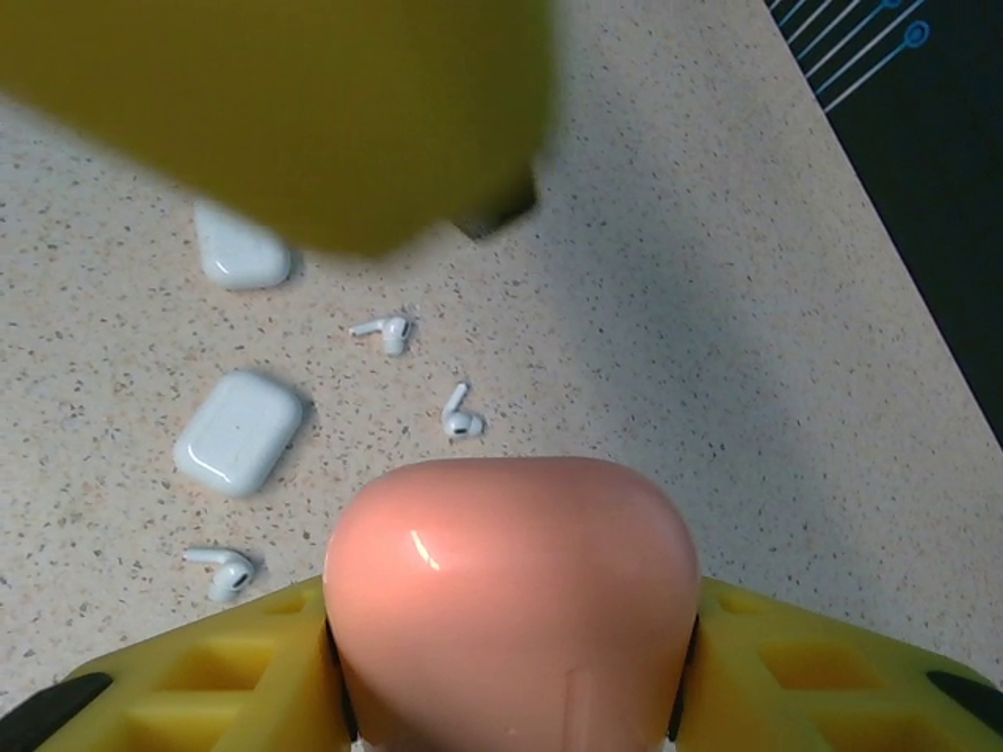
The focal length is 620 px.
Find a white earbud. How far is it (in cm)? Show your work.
Position in the image: (458, 423)
Endpoints: (451, 397), (468, 436)
Apparent span = sqrt((468 - 451)^2 + (436 - 397)^2) = 43 px
True span ≈ 2.4 cm
Distance = focal length * true span / apparent span = 620 * 2.4 / 43 = 34.6 cm
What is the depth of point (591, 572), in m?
0.061
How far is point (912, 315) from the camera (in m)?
0.496
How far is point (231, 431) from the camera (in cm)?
29.1
